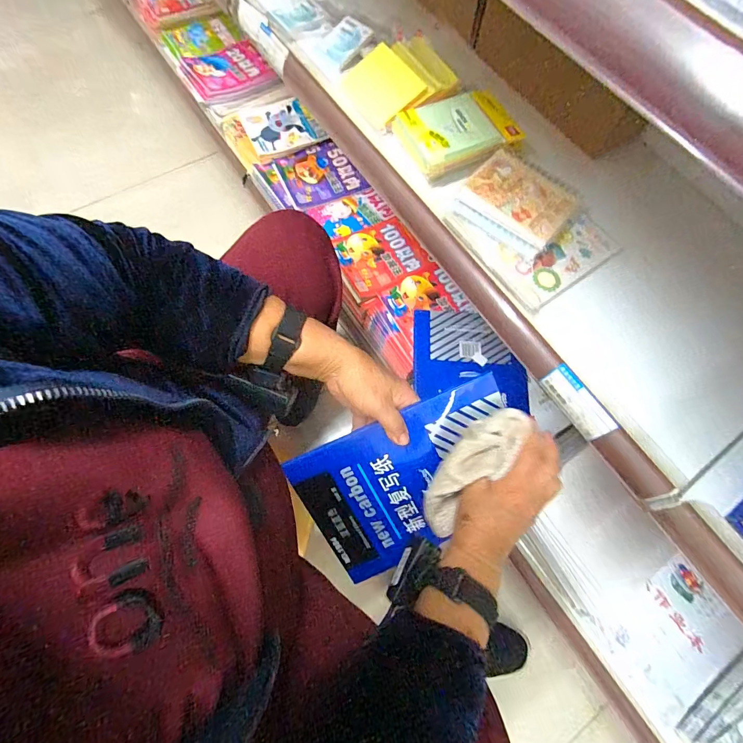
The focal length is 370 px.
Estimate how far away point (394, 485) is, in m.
0.426
